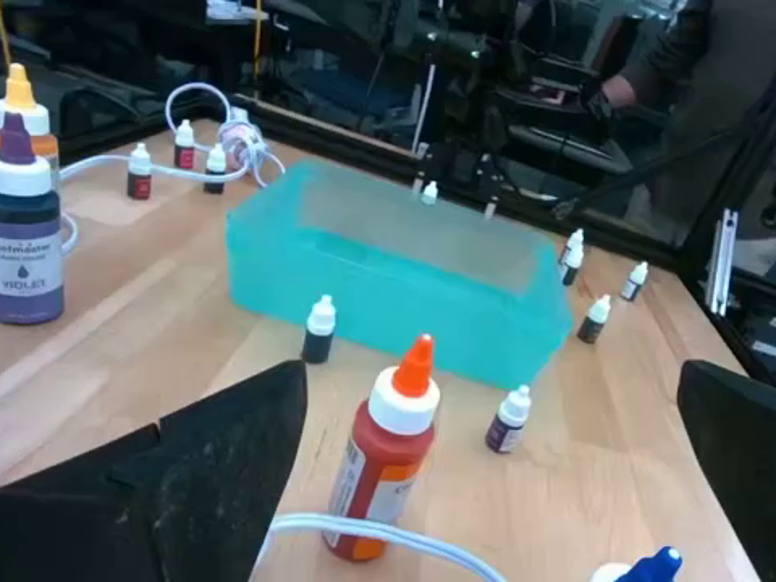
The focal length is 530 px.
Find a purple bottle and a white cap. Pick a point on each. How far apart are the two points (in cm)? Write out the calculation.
Purple bottle: pixel (18, 202), depth ≈ 27.0 cm
White cap: pixel (324, 312), depth ≈ 34.2 cm
Gap across the image ≈ 15.5 cm
Depth gap = 34.2 − 27.0 = 7.2 cm
Total distance = √(gap across the image² + depth gap²) = √(15.5² + 7.2²) = 17.1 cm
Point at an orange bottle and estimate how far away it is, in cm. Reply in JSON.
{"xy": [392, 434], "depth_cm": 21.0}
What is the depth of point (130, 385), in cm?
29.0
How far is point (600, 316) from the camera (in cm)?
49.1
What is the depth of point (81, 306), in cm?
33.1
